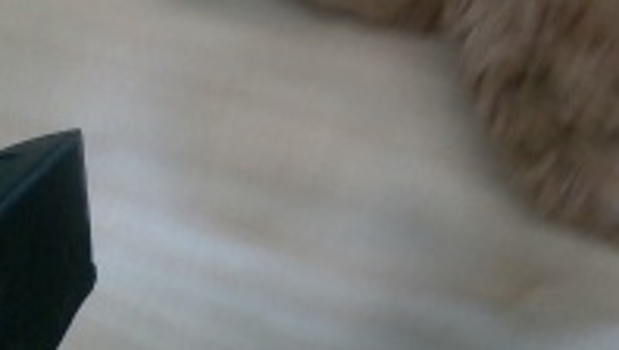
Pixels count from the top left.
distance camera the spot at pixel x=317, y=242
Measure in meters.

Its depth is about 0.189 m.

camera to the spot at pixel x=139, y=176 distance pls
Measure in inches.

I'd say 8.0 in.

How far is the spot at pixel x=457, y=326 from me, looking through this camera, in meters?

Around 0.176 m.

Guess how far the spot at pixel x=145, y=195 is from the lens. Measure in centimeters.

It's 20.1 cm away.

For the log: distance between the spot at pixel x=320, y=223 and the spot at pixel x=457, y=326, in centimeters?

About 4.6 cm.

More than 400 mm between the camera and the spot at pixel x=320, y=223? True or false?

false

